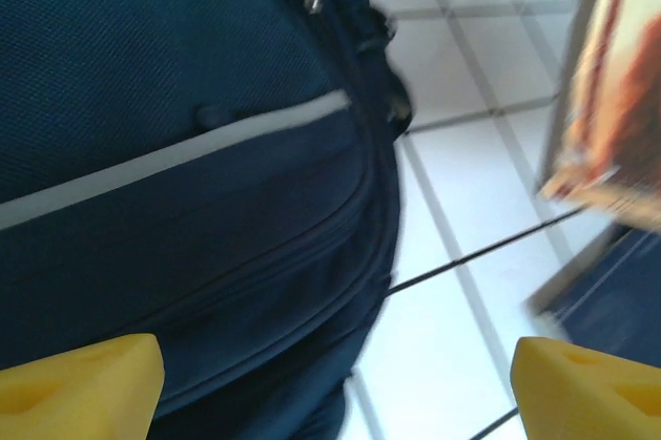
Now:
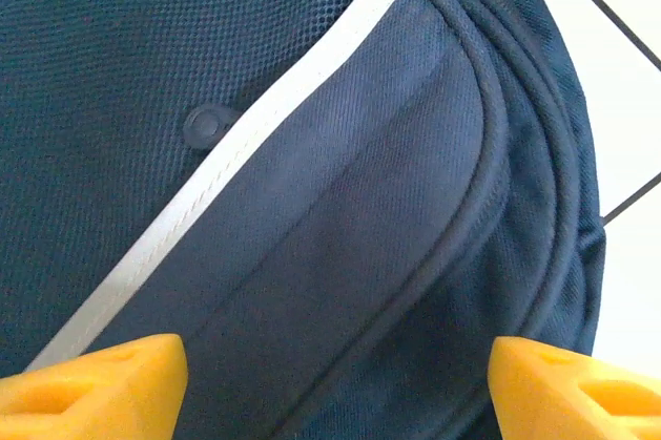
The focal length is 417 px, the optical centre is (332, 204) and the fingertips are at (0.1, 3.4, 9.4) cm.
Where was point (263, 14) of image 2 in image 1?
[264, 80]
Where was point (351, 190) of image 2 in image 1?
[284, 183]
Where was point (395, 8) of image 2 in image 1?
[335, 111]
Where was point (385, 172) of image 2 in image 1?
[305, 182]
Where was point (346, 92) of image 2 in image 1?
[301, 136]
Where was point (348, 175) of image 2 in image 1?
[286, 176]
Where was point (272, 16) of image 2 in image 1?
[270, 83]
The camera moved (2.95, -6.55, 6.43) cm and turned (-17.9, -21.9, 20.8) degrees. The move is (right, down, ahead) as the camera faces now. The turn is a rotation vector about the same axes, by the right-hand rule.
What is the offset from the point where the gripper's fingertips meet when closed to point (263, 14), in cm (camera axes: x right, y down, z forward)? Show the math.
In image 1: (264, 80)
Lens distortion: small
Corrected for the turn = (264, 80) rotated by (17.9, 21.9, -20.8) degrees = (353, -70)
Disparity in x = 353 − 263 = 90 px
Pixels from centre = 353 − 332 = 21 px
Depth = (focal length × move right − pixels from centre × move ahead) / disparity = (417 × 2.95 − 21 × 6.43) / 90 = (1230.15 − 135.03) / 90 = 1095.12 / 90 = 12.2 cm
Right of the camera = (x − centre x) × depth / focal length = (263 − 332) × 12.2 / 417 = -2.0 cm
Down from the camera = (y − centre y) × depth / focal length = (14 − 204) × 12.2 / 417 = -5.6 cm
From the fingertips = (right, down, depth) − fingertips = (-2.0, -5.6, 12.2) − (0.1, 3.4, 9.4) = (-2.1, -9.0, 2.8) cm
Between the fingers? no
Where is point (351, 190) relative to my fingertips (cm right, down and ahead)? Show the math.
In image 1: (284, 183)
Lens distortion: small
Corrected for the turn = (284, 183) rotated by (17.9, 21.9, -20.8) degrees = (416, 35)
Disparity in y = 35 − 190 = -155 px
Pixels from centre = 35 − 204 = -169 px
Depth = (focal length × move down − pixels from centre × move ahead) / disparity = (417 × (-6.55) − (-169) × 6.43) / (-155) = (-2731.35 − (-1086.67)) / (-155) = -1644.68 / (-155) = 10.6 cm
Right of the camera = (x − centre x) × depth / focal length = (351 − 332) × 10.6 / 417 = 0.5 cm
Down from the camera = (y − centre y) × depth / focal length = (190 − 204) × 10.6 / 417 = -0.4 cm
From the fingertips = (right, down, depth) − fingertips = (0.5, -0.4, 10.6) − (0.1, 3.4, 9.4) = (0.4, -3.8, 1.2) cm
Between the fingers? no
